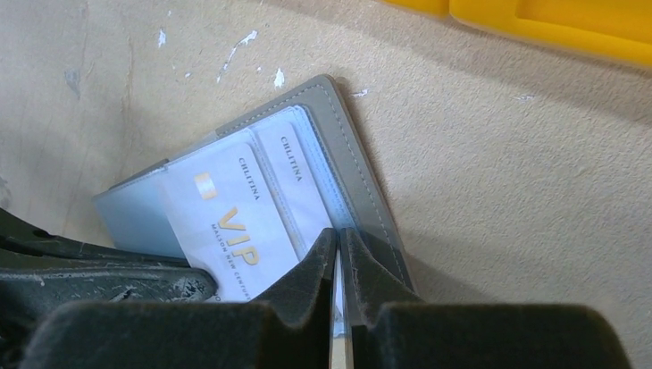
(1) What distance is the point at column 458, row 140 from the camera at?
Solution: approx. 12.7 cm
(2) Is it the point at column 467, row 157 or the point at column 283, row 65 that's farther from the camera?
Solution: the point at column 283, row 65
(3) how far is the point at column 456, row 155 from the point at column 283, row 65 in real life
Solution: approx. 7.6 cm
